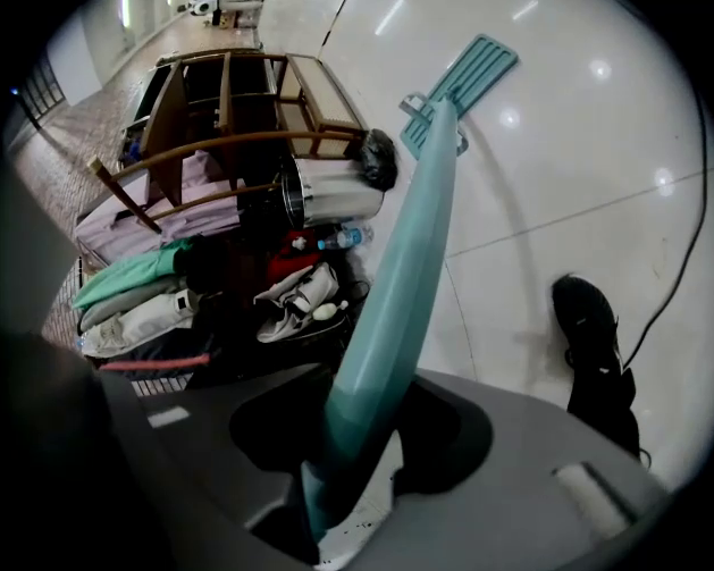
(1) Which is nearest the camera out of the surface at [309, 167] and the surface at [384, 193]? Tell me briefly.
Solution: Pretty sure it's the surface at [309, 167].
(2) Give an estimate of the distance between the surface at [384, 193] and the surface at [309, 167]. (in centimetres) Tell me briefly.
Solution: About 24.8 centimetres apart.
(3) The surface at [490, 244] — depth? (in centimetres) Tell me briefly.
Solution: It's about 31.0 centimetres away.
(4) Estimate the camera's range to the surface at [478, 245]. (in centimetres) Tell me briefly.
Solution: Somewhere near 33.6 centimetres.
(5) Along the camera's optical axis, how much farther is the surface at [371, 141] than the surface at [384, 370]? (in centimetres) Tell me briefly.
Solution: Looks like 30.8 centimetres.
(6) Could you work out the distance between the surface at [246, 261] and the surface at [478, 245]? (in centimetres) Tell me briefly.
Solution: Approximately 104.2 centimetres.
(7) Is the surface at [246, 261] out past 40 centimetres from the camera? Yes or no?
Solution: yes
